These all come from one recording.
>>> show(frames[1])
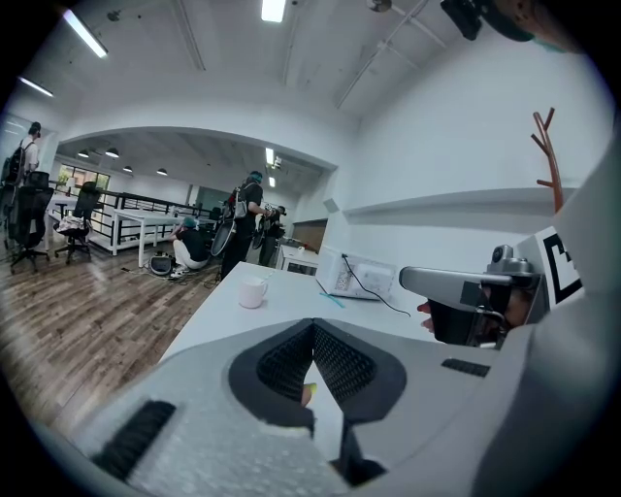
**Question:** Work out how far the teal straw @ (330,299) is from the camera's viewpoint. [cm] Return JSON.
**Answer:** {"value_cm": 74.6}

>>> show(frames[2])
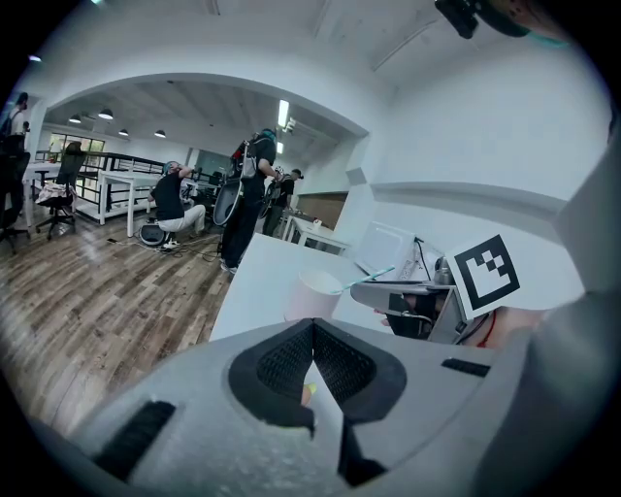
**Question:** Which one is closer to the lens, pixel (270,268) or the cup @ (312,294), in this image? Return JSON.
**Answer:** {"value": "cup @ (312,294)"}

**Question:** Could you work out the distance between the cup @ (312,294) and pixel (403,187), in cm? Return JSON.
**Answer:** {"value_cm": 148.5}

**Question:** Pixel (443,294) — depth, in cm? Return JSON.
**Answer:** {"value_cm": 11.4}

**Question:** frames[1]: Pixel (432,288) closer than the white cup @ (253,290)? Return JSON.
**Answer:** {"value": true}

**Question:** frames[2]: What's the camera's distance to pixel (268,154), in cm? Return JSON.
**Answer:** {"value_cm": 126.5}

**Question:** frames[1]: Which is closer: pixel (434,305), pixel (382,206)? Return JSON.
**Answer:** {"value": "pixel (434,305)"}

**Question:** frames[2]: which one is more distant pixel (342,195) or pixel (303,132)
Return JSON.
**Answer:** {"value": "pixel (303,132)"}

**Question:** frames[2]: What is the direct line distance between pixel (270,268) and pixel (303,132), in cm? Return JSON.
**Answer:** {"value_cm": 413.2}

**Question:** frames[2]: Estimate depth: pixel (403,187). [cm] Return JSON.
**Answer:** {"value_cm": 121.2}

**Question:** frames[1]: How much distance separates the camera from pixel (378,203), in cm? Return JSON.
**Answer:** {"value_cm": 127.5}

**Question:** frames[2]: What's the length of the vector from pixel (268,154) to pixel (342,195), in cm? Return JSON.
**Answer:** {"value_cm": 168.6}

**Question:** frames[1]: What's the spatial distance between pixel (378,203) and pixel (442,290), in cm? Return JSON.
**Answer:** {"value_cm": 136.7}

